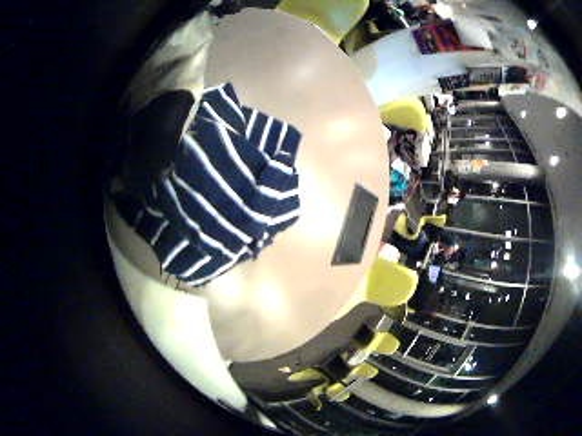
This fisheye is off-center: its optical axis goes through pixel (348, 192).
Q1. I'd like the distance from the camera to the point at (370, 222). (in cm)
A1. 44.0 cm

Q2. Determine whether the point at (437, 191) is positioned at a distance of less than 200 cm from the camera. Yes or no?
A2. no

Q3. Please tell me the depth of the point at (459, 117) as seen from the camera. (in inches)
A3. 214.3 in

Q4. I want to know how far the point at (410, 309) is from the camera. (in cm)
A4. 119.8 cm

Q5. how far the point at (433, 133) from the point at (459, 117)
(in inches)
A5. 202.4 in

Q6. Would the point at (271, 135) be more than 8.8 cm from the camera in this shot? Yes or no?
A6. yes

